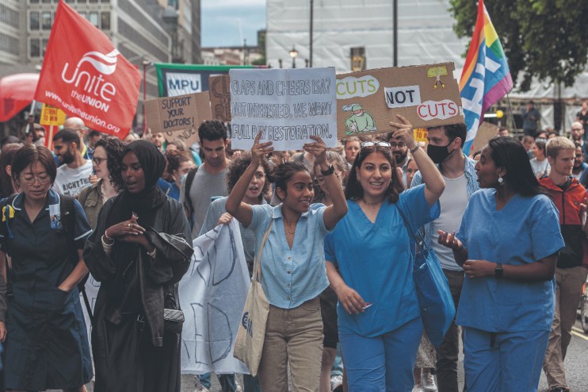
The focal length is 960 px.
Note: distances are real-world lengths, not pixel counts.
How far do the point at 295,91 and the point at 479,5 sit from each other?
606cm

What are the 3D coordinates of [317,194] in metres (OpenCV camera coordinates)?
(0.18, -0.02, 7.40)

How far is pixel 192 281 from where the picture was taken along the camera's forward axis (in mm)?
7043

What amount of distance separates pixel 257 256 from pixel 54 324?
54.3 inches

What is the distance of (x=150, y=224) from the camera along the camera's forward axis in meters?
5.48

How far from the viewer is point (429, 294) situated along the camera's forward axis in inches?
213

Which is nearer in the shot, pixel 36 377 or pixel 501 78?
pixel 36 377

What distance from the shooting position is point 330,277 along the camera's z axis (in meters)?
5.50

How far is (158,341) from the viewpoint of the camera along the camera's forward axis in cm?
530

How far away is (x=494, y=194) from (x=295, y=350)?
4.82 feet

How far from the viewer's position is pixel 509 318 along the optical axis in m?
5.35

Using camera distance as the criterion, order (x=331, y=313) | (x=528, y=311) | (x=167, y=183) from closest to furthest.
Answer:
(x=528, y=311) < (x=331, y=313) < (x=167, y=183)

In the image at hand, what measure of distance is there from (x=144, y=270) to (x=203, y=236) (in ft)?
5.15

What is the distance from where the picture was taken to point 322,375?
705 cm

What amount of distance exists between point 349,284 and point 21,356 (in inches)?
83.5

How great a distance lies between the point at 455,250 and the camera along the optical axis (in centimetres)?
561

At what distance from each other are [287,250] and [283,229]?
0.14 metres

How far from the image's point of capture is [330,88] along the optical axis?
575 cm

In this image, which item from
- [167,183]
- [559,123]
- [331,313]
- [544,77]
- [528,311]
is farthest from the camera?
[559,123]

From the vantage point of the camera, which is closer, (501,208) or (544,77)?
(501,208)

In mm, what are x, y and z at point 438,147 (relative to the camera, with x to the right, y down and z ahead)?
(983, -331, 6523)

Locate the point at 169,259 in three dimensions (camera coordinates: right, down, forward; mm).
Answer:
(-696, 358, 5383)

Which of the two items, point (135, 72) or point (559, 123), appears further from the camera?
point (559, 123)
